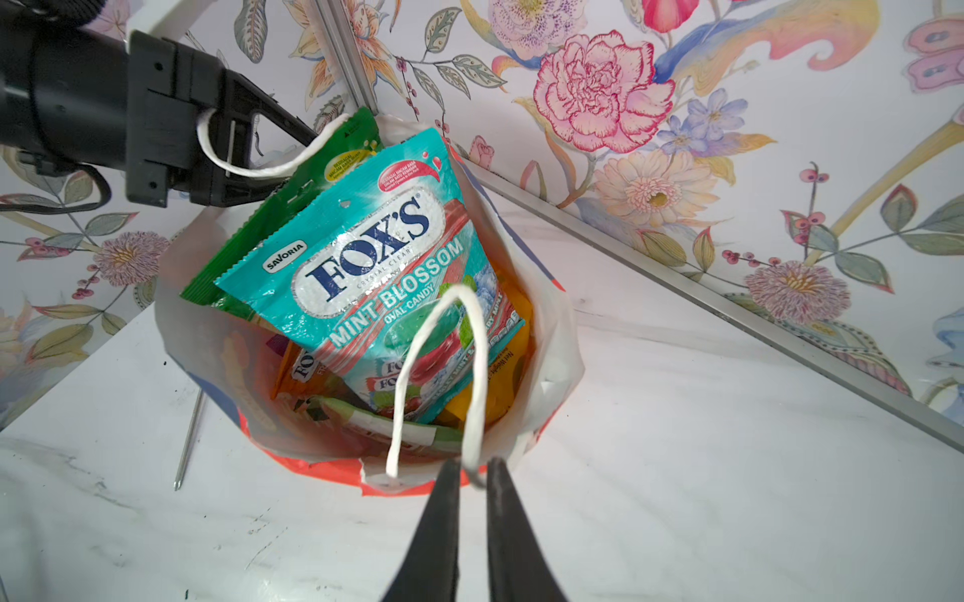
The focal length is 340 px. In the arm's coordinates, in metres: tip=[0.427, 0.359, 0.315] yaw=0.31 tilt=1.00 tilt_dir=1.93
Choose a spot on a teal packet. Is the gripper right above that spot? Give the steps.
Teal packet: pixel (346, 279)
Going straight down, the gripper lands at: (490, 489)
Gap right in the image ~ -0.070 m
Gap up in the image ~ 0.094 m
Image right, in the arm's axes = (cos(yaw), sin(yaw)) = (cos(0.31), sin(0.31)) = (0.952, 0.305)
Image up, in the arm's axes = (-sin(yaw), cos(yaw)) = (-0.305, 0.952)
Move = gap right * image right + gap up * image up = -0.070 * (0.952, 0.305) + 0.094 * (-0.305, 0.952) = (-0.095, 0.068) m
New position = tip + move = (0.427, 0.359) + (-0.095, 0.068) = (0.332, 0.427) m
Distance to move = sqrt((-0.095)**2 + 0.068**2) = 0.117 m
Lined up (within 0.02 m)? 0.117 >= 0.02, so no
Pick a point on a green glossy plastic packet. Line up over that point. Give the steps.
Green glossy plastic packet: pixel (353, 145)
Going straight down, the gripper lands at: (490, 489)
Gap right in the image ~ -0.069 m
Gap up in the image ~ 0.166 m
Image right, in the arm's axes = (cos(yaw), sin(yaw)) = (cos(0.31), sin(0.31)) = (0.952, 0.305)
Image up, in the arm's axes = (-sin(yaw), cos(yaw)) = (-0.305, 0.952)
Move = gap right * image right + gap up * image up = -0.069 * (0.952, 0.305) + 0.166 * (-0.305, 0.952) = (-0.116, 0.137) m
New position = tip + move = (0.427, 0.359) + (-0.116, 0.137) = (0.311, 0.496) m
Distance to move = sqrt((-0.116)**2 + 0.137**2) = 0.180 m
Lined up before moving (within 0.02 m)? 0.180 >= 0.02, so no
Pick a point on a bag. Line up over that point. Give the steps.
Bag: pixel (229, 354)
Going straight down, the gripper lands at: (490, 489)
Gap right in the image ~ -0.148 m
Gap up in the image ~ 0.065 m
Image right, in the arm's axes = (cos(yaw), sin(yaw)) = (cos(0.31), sin(0.31)) = (0.952, 0.305)
Image up, in the arm's axes = (-sin(yaw), cos(yaw)) = (-0.305, 0.952)
Move = gap right * image right + gap up * image up = -0.148 * (0.952, 0.305) + 0.065 * (-0.305, 0.952) = (-0.161, 0.017) m
New position = tip + move = (0.427, 0.359) + (-0.161, 0.017) = (0.266, 0.376) m
Distance to move = sqrt((-0.161)**2 + 0.017**2) = 0.162 m
Lined up before moving (within 0.02 m)? 0.162 >= 0.02, so no
